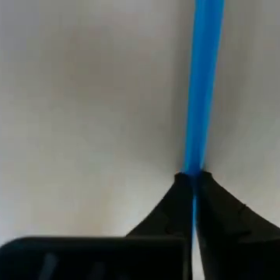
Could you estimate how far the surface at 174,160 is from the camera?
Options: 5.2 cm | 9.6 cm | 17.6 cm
9.6 cm
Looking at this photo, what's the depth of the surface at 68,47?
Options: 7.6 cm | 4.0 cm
7.6 cm
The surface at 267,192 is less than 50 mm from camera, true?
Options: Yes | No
No
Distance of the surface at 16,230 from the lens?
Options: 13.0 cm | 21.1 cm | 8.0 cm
13.0 cm
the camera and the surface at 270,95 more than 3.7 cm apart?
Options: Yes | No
Yes
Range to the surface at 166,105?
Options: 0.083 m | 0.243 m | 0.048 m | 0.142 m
0.083 m
